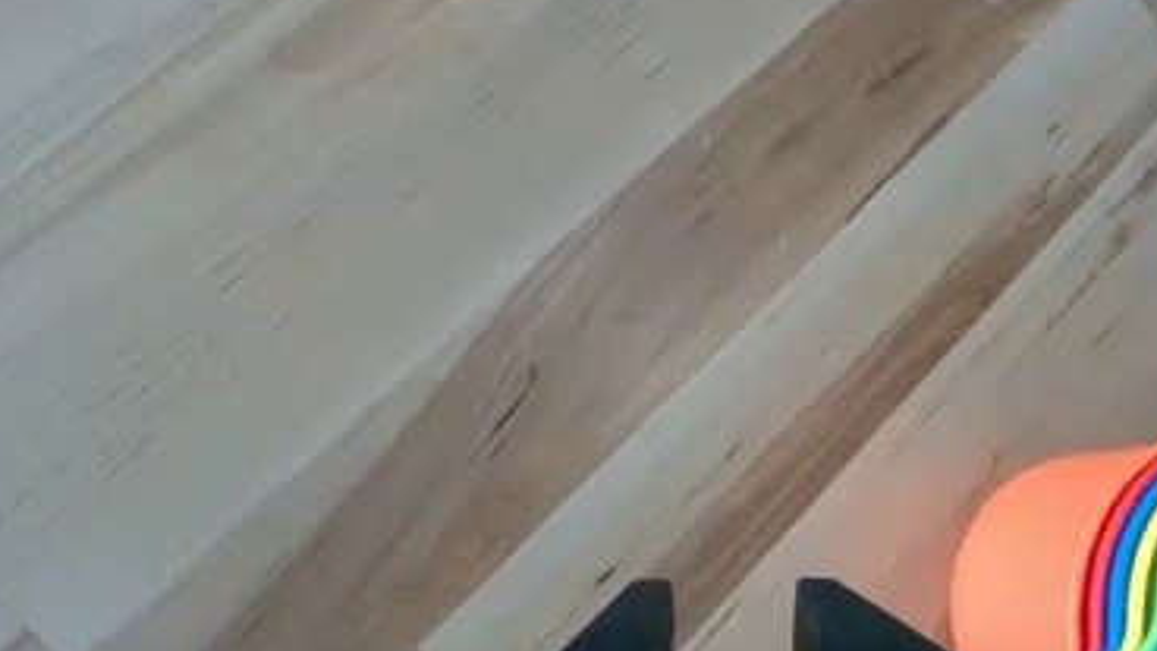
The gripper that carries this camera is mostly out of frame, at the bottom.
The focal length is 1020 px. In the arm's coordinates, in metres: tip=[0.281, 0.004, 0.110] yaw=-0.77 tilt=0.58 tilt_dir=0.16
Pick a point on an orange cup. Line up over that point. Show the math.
Orange cup: at (1032, 539)
Where the gripper would land: (497, 595)
Gap right in the picture ≈ 0.118 m
Gap up in the picture ≈ 0.012 m
Picture right, in the arm's axes = (cos(yaw), sin(yaw)) = (cos(-0.77), sin(-0.77)) = (0.718, -0.696)
Picture up, in the arm's axes = (-sin(yaw), cos(yaw)) = (0.696, 0.718)
Move = gap right × picture right + gap up × picture up = 0.118 × (0.718, -0.696) + 0.012 × (0.696, 0.718) = (0.093, -0.074) m
Goal = tip + move = (0.281, 0.004) + (0.093, -0.074) = (0.374, -0.070) m
Distance to move = √(0.093² + (-0.074)²) = 0.119 m
Lined up before the move (within 0.02 m)? 0.119 ≥ 0.02, so no
